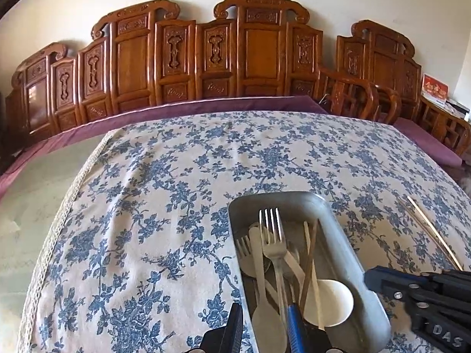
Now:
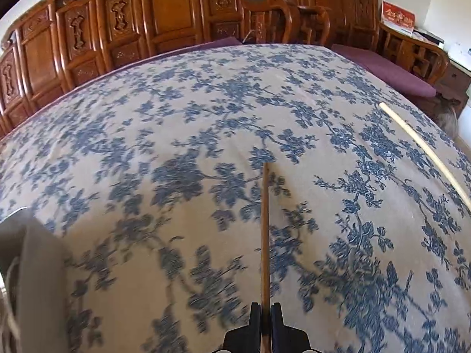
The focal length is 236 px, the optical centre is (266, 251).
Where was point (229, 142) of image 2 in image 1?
[382, 195]
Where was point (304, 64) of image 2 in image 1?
[390, 144]
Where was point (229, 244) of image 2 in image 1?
[403, 242]
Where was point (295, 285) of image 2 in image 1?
[428, 261]
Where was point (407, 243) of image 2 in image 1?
[459, 253]
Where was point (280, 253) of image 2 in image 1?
[420, 248]
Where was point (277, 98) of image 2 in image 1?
[391, 172]
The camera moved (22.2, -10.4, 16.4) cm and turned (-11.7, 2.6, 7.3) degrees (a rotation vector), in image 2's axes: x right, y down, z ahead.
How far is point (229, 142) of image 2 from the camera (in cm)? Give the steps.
Match in image 1: (382, 195)
Lens distortion: too large to triangulate
Estimated depth: about 21.8 cm
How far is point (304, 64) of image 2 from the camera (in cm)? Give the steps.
Match in image 1: (390, 144)
Lens distortion: too large to triangulate
Estimated depth: about 35.6 cm
